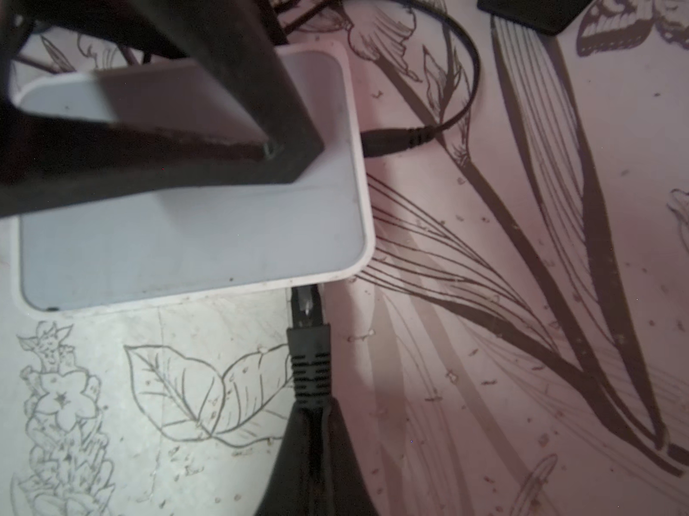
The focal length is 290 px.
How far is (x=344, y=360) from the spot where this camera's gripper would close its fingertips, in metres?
0.02

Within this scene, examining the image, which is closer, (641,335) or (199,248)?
(199,248)

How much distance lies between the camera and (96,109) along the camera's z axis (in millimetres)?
89

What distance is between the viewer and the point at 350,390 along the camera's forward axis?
0.334 feet

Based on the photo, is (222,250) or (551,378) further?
(551,378)

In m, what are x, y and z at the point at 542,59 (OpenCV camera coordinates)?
(0.077, -0.073, 0.123)

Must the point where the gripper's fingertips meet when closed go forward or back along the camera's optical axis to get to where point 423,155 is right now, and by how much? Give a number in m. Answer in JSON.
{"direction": "forward", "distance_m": 0.019}

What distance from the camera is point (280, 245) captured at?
0.09 meters

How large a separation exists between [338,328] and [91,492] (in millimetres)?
95

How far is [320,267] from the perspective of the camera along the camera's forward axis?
0.280 feet

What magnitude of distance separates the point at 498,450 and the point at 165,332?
0.393 ft

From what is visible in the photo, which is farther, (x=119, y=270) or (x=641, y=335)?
(x=641, y=335)

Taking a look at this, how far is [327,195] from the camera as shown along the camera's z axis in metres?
0.09

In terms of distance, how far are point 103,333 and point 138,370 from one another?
0.69 inches

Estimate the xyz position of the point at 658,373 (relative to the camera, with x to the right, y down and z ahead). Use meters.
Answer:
(0.108, 0.038, 0.116)

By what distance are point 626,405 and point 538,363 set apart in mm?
32

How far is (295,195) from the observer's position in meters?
0.09

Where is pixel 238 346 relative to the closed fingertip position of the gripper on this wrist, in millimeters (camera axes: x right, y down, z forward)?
(-25, -20, 3)

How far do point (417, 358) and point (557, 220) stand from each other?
0.07 metres

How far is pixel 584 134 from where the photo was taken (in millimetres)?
122

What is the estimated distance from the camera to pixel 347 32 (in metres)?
0.11

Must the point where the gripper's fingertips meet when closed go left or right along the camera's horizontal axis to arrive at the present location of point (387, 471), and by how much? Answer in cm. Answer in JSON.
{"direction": "right", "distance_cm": 2.5}

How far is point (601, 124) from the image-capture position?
0.404 feet

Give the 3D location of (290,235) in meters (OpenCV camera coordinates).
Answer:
(-0.017, -0.006, 0.087)

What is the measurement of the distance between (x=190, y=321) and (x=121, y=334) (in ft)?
0.08
